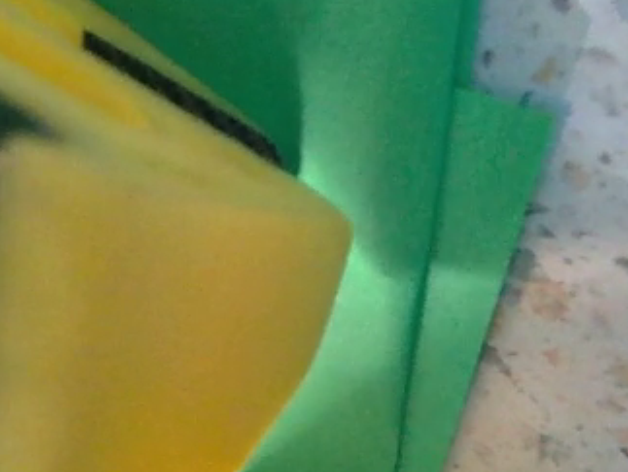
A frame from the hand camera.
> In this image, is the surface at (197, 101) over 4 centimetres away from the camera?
Yes
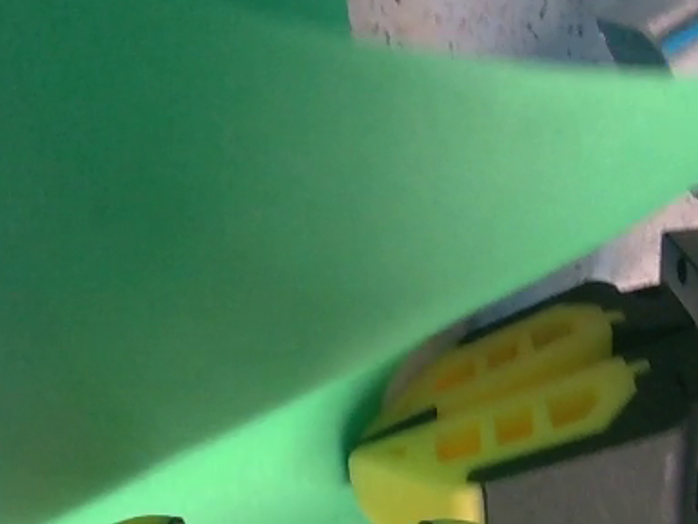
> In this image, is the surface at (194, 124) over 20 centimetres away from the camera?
No
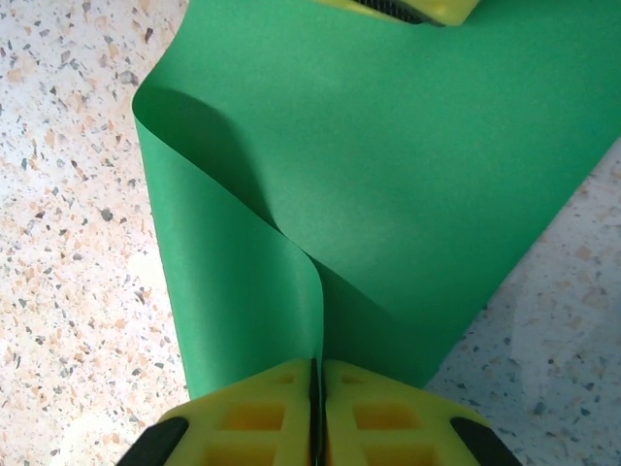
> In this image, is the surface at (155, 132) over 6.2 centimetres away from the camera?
Yes
